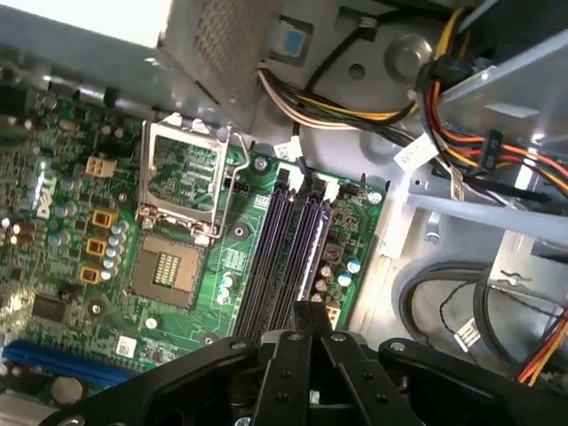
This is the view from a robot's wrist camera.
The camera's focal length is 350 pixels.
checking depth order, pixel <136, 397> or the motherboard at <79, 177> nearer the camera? Pixel <136, 397>
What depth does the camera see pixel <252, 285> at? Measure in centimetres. Approximately 21.5 centimetres
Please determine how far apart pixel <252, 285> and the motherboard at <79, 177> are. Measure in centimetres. Approximately 12.4 centimetres
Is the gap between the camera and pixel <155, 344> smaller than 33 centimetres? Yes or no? Yes
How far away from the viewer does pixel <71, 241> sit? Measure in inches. Approximately 8.6 inches
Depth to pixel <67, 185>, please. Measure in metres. Approximately 0.203 metres
